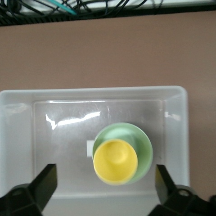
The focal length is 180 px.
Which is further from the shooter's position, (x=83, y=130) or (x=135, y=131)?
(x=83, y=130)

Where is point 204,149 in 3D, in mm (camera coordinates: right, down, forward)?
(214, 94, 375)

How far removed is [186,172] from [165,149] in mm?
92

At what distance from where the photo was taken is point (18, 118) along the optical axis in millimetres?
348

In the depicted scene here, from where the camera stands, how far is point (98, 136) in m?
0.347

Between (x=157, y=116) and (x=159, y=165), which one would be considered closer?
(x=159, y=165)

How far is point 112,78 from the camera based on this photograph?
15.29 inches

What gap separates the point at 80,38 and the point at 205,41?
0.921 feet

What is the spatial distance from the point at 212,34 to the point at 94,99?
304mm

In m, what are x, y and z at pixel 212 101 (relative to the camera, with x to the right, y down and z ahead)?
(0.233, -0.015, 0.377)

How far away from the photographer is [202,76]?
379 mm

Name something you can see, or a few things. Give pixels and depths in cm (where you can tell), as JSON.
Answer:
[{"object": "bowl", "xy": [145, 144], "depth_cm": 33.7}, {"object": "small white label", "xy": [89, 147]}, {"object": "cup", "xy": [115, 161], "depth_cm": 31.3}, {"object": "box", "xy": [91, 90], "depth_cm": 29.5}]

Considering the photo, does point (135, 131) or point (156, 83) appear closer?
point (135, 131)

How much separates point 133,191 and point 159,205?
1.065ft

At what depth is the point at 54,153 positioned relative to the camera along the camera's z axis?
391mm

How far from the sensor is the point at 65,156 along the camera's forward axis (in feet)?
1.278

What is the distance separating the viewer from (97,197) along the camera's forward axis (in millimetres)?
382

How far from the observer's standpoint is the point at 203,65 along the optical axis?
0.380 metres
